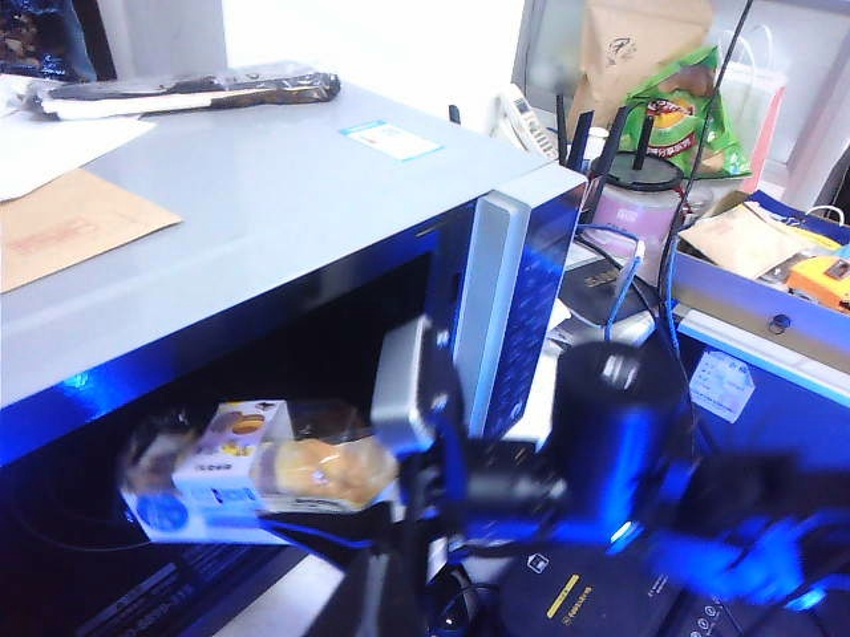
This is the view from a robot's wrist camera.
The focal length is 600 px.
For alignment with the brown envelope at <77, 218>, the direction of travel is left.
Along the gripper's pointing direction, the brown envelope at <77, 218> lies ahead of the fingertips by 0.209 meters.
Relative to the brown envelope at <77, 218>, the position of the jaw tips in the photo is lower.
